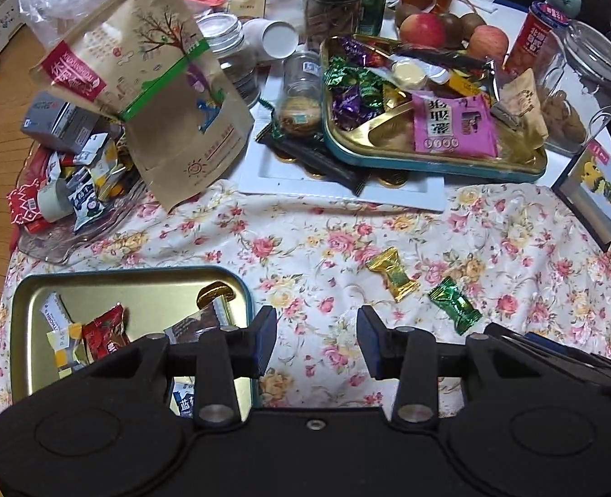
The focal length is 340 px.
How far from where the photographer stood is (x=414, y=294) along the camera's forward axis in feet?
1.058

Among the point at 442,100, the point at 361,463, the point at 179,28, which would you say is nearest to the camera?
the point at 361,463

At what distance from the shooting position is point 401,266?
1.046 feet

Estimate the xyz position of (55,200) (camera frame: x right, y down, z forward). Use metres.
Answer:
(-0.296, -0.052, 0.317)

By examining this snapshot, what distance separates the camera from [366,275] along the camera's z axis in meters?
0.327

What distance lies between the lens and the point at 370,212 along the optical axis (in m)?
0.358

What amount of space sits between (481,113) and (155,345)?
385 mm

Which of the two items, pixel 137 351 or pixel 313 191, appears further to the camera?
pixel 313 191

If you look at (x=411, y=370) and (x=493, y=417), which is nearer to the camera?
(x=493, y=417)

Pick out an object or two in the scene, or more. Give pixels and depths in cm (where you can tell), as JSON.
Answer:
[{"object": "gold candy", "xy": [393, 273], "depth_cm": 31.7}, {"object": "floral tablecloth", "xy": [296, 248], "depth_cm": 34.3}, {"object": "gold tin tray", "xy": [133, 284], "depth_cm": 32.6}, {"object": "glass jar", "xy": [586, 84]}, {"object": "green candy", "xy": [455, 304], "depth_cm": 30.7}, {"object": "brown paper pouch", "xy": [169, 89], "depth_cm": 28.5}]

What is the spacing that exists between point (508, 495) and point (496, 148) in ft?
1.265

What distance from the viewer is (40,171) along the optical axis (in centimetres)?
36.9

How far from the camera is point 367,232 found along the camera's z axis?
13.63 inches

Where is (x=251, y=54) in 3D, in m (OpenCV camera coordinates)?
(-0.068, -0.235, 0.360)

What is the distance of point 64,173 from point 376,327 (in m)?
0.435

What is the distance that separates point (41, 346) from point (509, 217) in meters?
0.574

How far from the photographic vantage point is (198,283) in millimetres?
328

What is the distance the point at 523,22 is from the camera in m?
0.536
